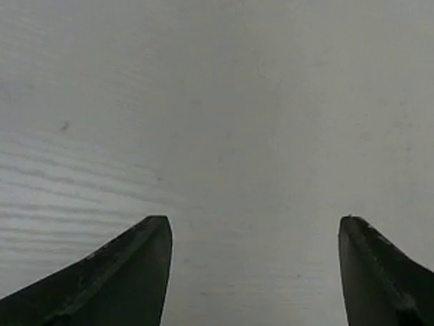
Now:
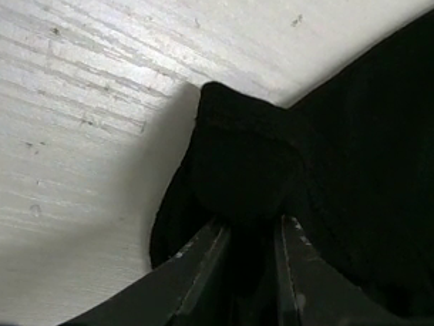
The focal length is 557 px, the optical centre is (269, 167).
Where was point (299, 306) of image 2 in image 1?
on the gripper
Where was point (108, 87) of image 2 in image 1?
out of view
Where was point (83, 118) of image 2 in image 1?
out of view
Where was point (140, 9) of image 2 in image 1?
out of view
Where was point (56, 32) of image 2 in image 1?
out of view
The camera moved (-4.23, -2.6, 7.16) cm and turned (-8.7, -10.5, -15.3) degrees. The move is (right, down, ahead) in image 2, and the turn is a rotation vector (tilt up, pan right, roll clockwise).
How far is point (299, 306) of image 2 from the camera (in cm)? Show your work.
In image 1: it moves with the camera, so can't triangulate
Depth: about 8.5 cm
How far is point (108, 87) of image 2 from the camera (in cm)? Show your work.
In image 1: out of view, so can't triangulate
Depth: about 15.1 cm
